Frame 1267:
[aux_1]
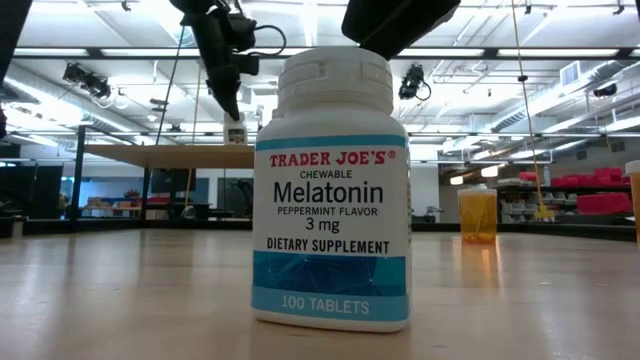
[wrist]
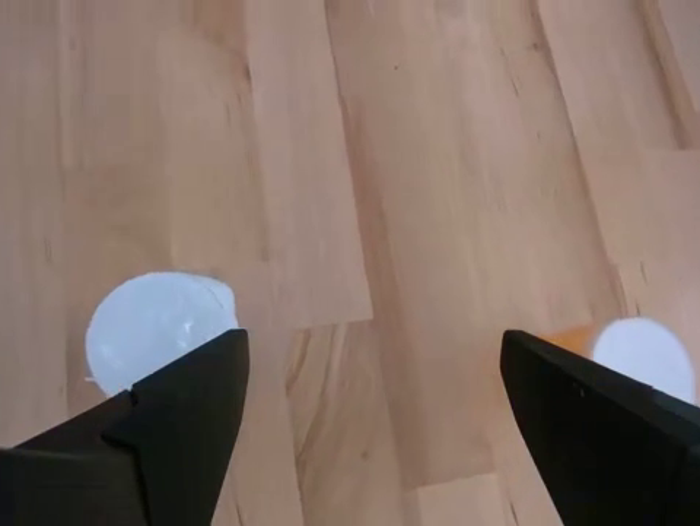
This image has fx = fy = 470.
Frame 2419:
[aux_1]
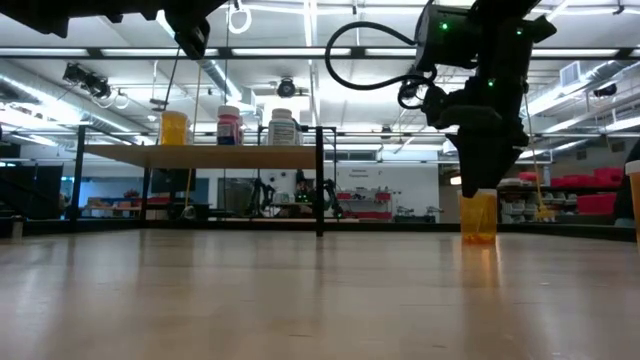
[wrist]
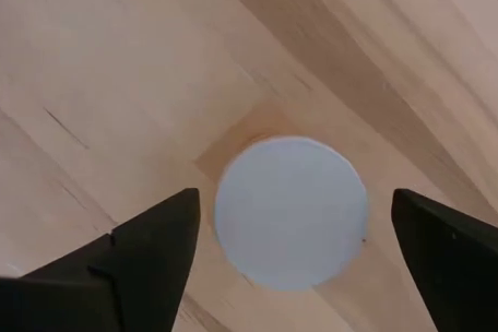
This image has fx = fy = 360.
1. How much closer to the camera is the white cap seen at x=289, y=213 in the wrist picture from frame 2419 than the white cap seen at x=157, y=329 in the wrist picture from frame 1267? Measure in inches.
1.2
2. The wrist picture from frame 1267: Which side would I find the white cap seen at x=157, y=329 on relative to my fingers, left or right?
left
